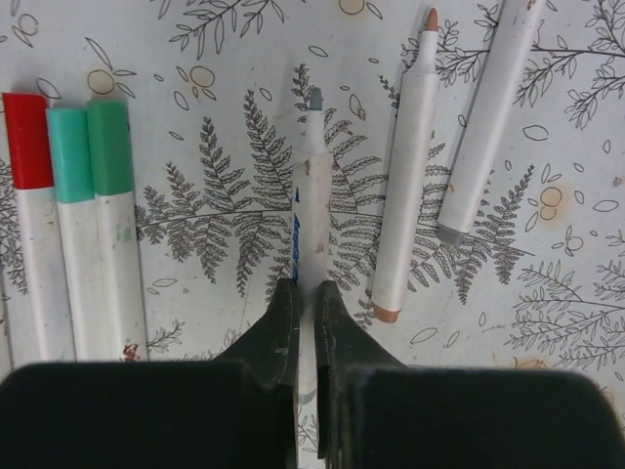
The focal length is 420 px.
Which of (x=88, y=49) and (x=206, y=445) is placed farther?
(x=88, y=49)

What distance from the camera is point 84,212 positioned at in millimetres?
145

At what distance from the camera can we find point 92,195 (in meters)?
0.144

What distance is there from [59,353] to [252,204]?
9.4 centimetres

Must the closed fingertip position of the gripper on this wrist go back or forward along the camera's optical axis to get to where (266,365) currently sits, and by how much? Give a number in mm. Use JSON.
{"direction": "back", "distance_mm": 73}

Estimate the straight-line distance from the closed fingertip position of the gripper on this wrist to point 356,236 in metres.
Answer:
0.031

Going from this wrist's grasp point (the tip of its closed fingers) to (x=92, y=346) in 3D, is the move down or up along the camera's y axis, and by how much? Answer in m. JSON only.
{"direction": "down", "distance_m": 0.022}

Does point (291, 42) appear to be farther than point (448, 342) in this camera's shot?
No

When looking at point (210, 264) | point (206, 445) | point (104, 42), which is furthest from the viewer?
point (210, 264)

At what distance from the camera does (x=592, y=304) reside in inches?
7.20

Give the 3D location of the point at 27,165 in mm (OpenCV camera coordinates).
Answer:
(-94, -23, 139)

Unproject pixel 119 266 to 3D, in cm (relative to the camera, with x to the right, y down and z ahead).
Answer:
(-6.9, 1.1, 15.1)

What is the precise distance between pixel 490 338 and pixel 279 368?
13.9 cm

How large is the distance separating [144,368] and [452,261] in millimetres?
154

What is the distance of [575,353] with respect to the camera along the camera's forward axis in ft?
0.623

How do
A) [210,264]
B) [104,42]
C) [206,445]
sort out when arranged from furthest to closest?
[210,264]
[104,42]
[206,445]

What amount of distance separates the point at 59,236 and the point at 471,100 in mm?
158

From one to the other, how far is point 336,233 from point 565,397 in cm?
13.2

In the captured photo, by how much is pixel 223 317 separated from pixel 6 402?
139mm

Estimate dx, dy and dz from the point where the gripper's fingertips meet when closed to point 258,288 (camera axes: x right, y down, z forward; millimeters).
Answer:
(-21, 2, 19)

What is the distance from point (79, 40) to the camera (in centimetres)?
13.7

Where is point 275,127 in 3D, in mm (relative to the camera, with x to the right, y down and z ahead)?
(-13, -38, 150)

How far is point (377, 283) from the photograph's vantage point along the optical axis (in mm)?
164

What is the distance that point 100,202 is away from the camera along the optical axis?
14.3 cm

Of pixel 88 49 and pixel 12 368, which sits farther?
pixel 12 368

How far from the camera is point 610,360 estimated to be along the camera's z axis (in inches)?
7.57

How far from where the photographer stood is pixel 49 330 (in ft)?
0.511
